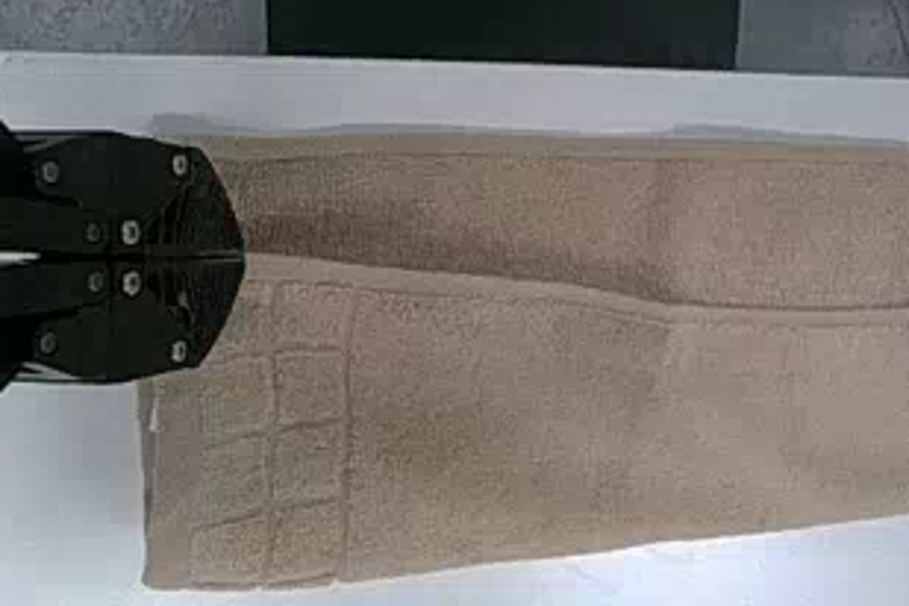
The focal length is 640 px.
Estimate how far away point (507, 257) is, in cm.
28.4
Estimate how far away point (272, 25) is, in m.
0.67
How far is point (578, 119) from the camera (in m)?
0.28
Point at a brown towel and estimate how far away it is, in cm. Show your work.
Pixel: (748, 351)
Opposite edges: (606, 142), (606, 548)
Size in the image = 548 - 142 = 406 px
Real size ≈ 20.2 cm
Depth = focal length · real size / size in the image = 640 · 20.2 / 406 = 31.8 cm
